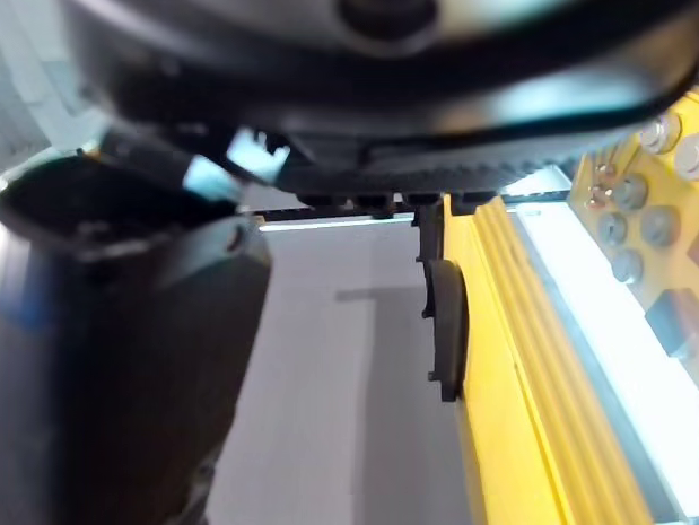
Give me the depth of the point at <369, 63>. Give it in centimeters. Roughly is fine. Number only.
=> 4
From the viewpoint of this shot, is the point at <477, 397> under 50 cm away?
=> Yep.
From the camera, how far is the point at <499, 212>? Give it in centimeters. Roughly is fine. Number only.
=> 35
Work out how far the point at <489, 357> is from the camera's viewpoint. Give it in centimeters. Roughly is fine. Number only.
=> 34
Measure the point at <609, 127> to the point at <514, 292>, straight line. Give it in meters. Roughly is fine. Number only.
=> 0.26
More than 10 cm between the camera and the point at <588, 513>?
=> Yep.
